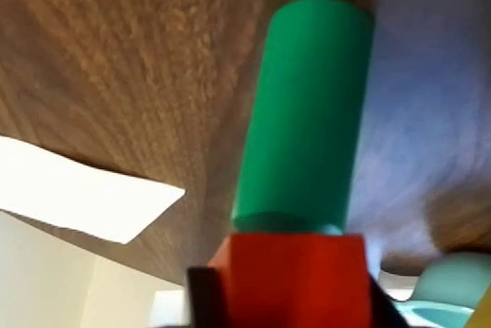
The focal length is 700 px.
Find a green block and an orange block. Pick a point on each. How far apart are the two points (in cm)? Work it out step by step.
Green block: pixel (309, 112), depth ≈ 17.4 cm
Orange block: pixel (298, 304), depth ≈ 14.3 cm
Gap across the image ≈ 4.6 cm
Depth gap = 17.4 - 14.3 = 3.1 cm
Total distance = √(gap across the image² + depth gap²) = √(4.6² + 3.1²) = 5.5 cm
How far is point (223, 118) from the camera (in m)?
0.26
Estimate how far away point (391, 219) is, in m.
0.33
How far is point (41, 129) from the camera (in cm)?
30.9
